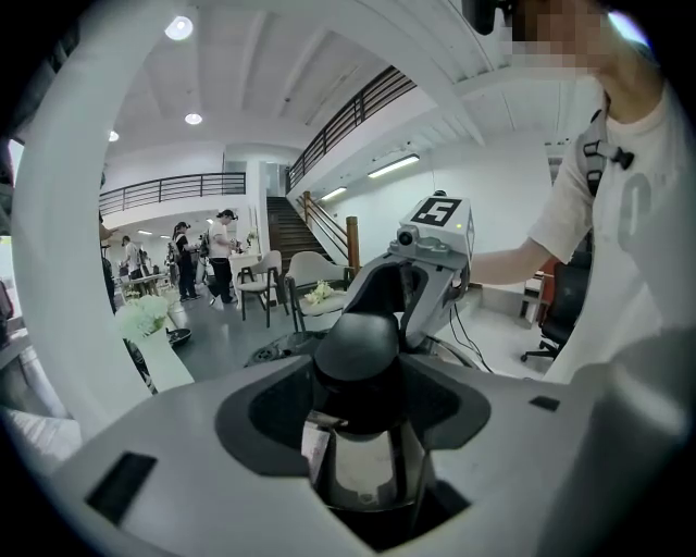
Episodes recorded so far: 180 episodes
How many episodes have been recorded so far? 180 episodes
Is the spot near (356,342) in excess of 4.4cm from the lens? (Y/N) Y
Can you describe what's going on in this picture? A fisheye view shows a bright white room with a staircase, an upper level with dark railings, and several people standing in the background. On the right, a person in a white T-shirt reaches toward a grey device with a black-and-white square marker on it. Chairs and pale flowers can be seen further back.
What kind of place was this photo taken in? It was taken indoors, in a large white-walled room with a high ceiling and a grey floor.
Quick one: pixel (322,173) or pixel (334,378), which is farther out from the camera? Pixel (322,173), by depth.
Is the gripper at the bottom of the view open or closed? It's hard to tell
